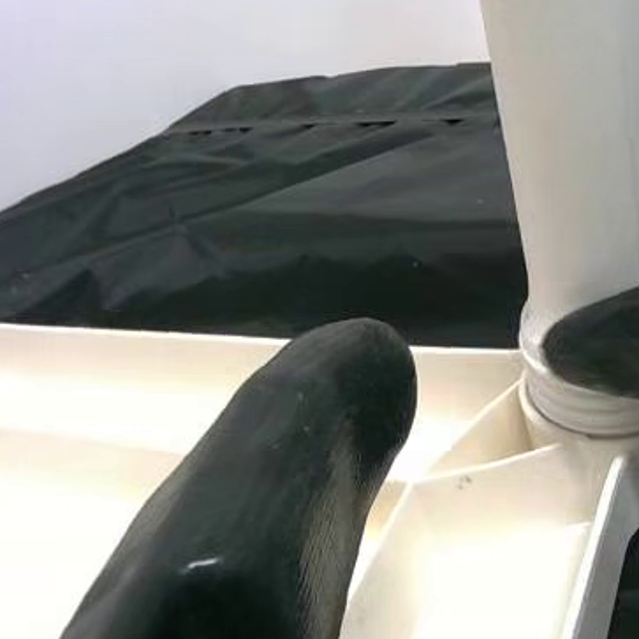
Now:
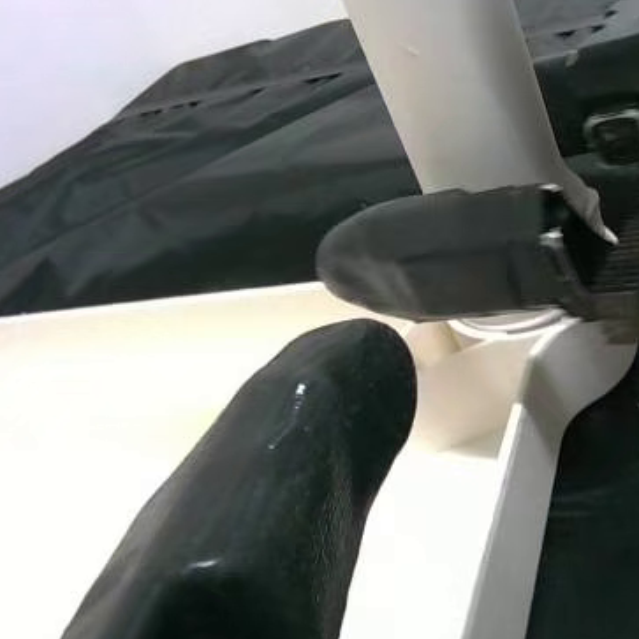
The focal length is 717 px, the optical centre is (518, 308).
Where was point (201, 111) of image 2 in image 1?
[252, 139]
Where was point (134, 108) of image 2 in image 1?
[183, 125]
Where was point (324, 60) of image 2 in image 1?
[378, 106]
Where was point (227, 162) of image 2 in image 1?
[280, 198]
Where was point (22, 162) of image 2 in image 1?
[67, 166]
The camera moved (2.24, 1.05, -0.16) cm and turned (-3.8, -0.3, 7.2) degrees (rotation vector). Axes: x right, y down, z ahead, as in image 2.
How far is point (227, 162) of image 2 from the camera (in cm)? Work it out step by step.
In image 1: (280, 198)
Lens distortion: small
With the camera's turn undone = (280, 198) rotated by (3.8, 0.3, -7.2) degrees = (267, 180)
Disparity in x = 267 - 227 = 40 px
Pixels from centre = 267 - 518 = -251 px
Depth = (focal length · move right - pixels from centre · move ahead) / disparity = (717 · 2.24 - (-251) · (-0.16)) / 40 = (1606.08 - 40.16) / 40 = 1565.92 / 40 = 39.1 cm
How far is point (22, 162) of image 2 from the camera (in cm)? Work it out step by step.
In image 1: (67, 166)
Lens distortion: too large to triangulate
Depth ≈ 54.2 cm
